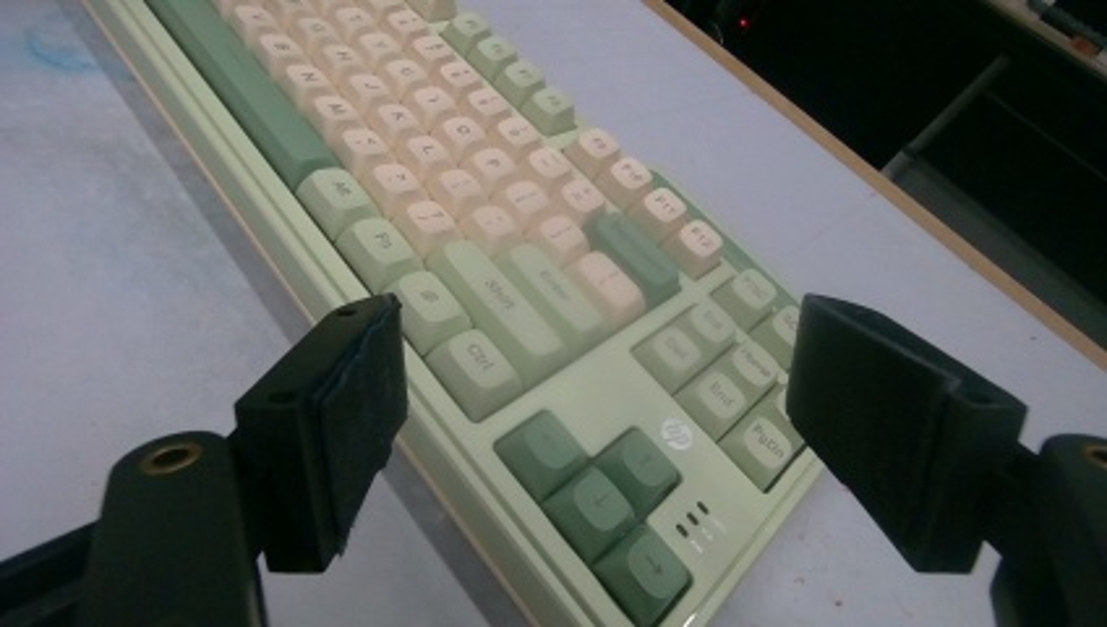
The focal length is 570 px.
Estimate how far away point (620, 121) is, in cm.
32.9
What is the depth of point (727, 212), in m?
0.308
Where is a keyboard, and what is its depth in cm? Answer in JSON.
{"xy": [416, 176], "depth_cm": 19.4}
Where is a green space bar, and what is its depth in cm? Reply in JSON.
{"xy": [293, 150], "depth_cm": 17.7}
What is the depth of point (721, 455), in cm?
16.6
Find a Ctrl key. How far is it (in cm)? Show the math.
Position in the image: (481, 382)
Edge pixels: (451, 340), (499, 404)
Span in the image = √((499 - 451)² + (404 - 340)²) = 80 px
True span ≈ 2.2 cm
Depth = focal length × true span / span in the image = 570 × 2.2 / 80 = 15.7 cm
